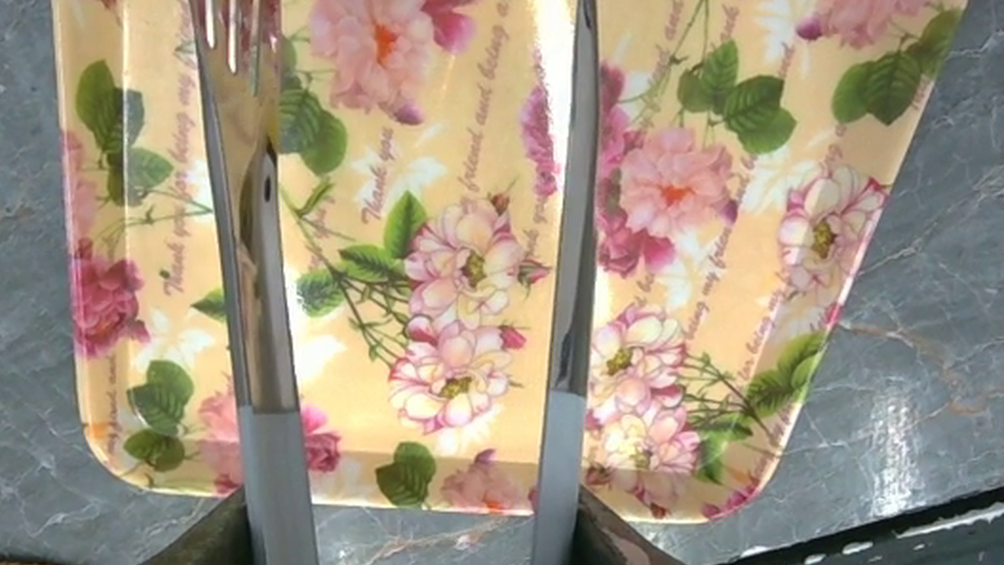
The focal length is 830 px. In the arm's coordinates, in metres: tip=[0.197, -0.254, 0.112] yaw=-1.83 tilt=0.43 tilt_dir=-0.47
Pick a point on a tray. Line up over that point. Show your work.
Tray: at (774, 38)
Where the gripper would land: (380, 310)
Offset right in the image: about 0.104 m
Offset up in the image: about 0.072 m
Image right, in the arm's axes = (cos(yaw), sin(yaw)) = (cos(-1.83), sin(-1.83)) = (-0.256, -0.967)
Image up, in the arm's axes = (-sin(yaw), cos(yaw)) = (0.967, -0.256)
Move = offset right * image right + offset up * image up = 0.104 * (-0.256, -0.967) + 0.072 * (0.967, -0.256) = (0.043, -0.119) m
Target = tip + move = (0.197, -0.254) + (0.043, -0.119) = (0.240, -0.373) m
Distance to move = sqrt(0.043^2 + (-0.119)^2) = 0.127 m
Lined up before moving (within 0.02 m)? 0.127 >= 0.02, so no
